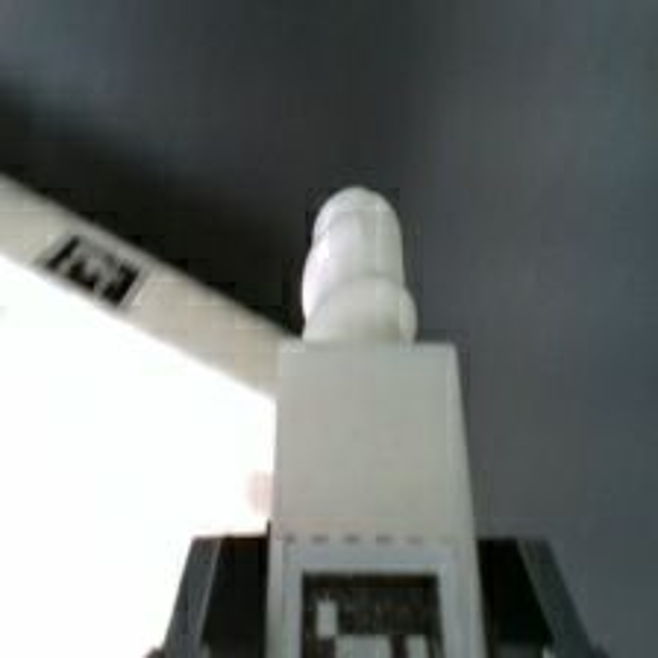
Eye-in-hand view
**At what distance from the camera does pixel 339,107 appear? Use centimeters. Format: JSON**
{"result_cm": 14.4}

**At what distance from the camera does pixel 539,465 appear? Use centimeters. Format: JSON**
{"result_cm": 17.3}

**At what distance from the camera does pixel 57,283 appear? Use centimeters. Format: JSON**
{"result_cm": 12.1}

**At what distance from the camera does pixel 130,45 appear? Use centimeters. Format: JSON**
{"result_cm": 13.8}

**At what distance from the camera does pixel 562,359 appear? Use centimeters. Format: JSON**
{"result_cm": 16.5}

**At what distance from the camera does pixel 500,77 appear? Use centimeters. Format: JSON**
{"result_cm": 14.5}

